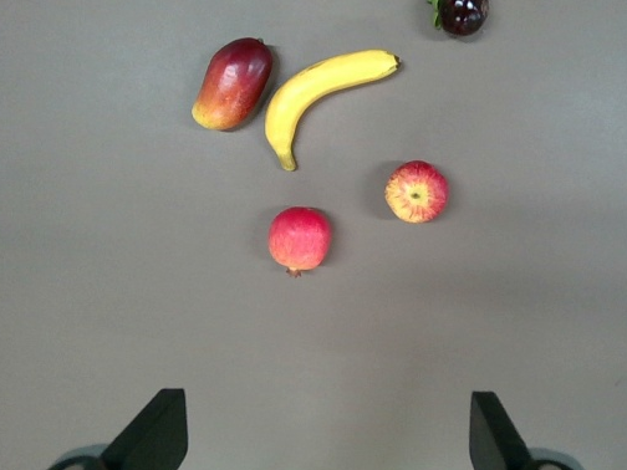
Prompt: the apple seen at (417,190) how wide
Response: Around 7.3cm

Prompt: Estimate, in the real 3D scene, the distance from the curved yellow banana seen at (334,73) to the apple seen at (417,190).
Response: Around 16.8cm

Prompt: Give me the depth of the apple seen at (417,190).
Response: Around 56.0cm

